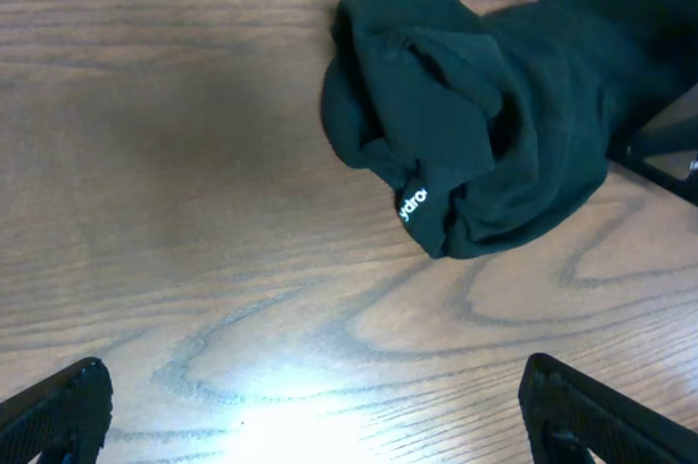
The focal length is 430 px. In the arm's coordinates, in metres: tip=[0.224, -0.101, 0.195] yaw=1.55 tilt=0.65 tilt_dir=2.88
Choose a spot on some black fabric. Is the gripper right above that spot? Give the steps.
Black fabric: pixel (479, 106)
Where the gripper would land: (251, 324)
Gap right in the image ≈ 0.122 m
Gap up in the image ≈ 0.128 m
Image right, in the arm's axes = (cos(yaw), sin(yaw)) = (cos(1.55), sin(1.55)) = (0.021, 1.000)
Image up, in the arm's axes = (-sin(yaw), cos(yaw)) = (-1.000, 0.021)
Move = gap right × image right + gap up × image up = 0.122 × (0.021, 1.000) + 0.128 × (-1.000, 0.021) = (-0.125, 0.125) m
New position = tip + move = (0.224, -0.101) + (-0.125, 0.125) = (0.099, 0.024) m
Distance to move = √((-0.125)² + 0.125²) = 0.177 m
Lined up (within 0.02 m)? 0.177 ≥ 0.02, so no
